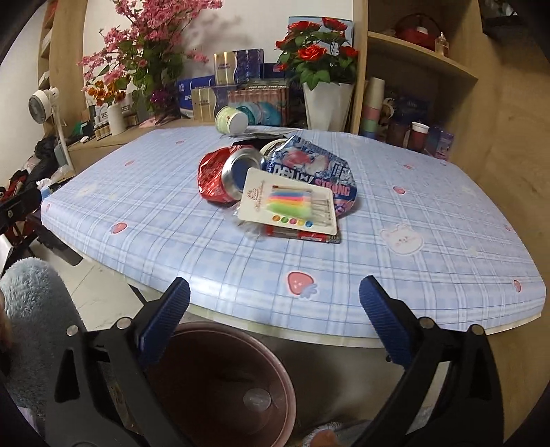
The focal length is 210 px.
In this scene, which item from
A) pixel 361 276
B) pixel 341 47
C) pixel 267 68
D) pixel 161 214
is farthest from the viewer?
pixel 267 68

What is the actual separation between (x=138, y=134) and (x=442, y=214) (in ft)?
3.95

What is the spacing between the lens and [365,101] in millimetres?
558

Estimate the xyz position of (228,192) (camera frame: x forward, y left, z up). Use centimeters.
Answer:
(24.7, 5.7, 3.3)

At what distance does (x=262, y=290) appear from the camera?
0.615ft

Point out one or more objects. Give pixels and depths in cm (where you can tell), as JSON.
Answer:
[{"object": "crushed red can", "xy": [220, 174]}, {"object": "clear plastic lid", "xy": [257, 400]}, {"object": "blue foil wrapper", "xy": [309, 165], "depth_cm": 27.1}, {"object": "candle pack", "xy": [289, 206], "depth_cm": 23.2}, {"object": "brown trash bin", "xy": [223, 382], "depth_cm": 40.1}]

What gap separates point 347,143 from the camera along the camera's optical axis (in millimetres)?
534

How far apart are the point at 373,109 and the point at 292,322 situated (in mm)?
663

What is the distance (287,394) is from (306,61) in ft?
2.36

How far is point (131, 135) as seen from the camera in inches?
33.89

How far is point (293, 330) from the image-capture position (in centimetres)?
16.9

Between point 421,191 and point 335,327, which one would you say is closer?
point 335,327

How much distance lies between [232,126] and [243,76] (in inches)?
16.49

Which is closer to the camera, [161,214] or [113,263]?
[113,263]

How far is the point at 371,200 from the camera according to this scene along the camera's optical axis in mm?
308

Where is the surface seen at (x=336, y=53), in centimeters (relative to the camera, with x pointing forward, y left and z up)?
(55.5, -21.5, 59.2)

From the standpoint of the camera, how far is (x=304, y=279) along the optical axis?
0.636ft

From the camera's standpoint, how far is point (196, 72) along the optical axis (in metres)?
0.90
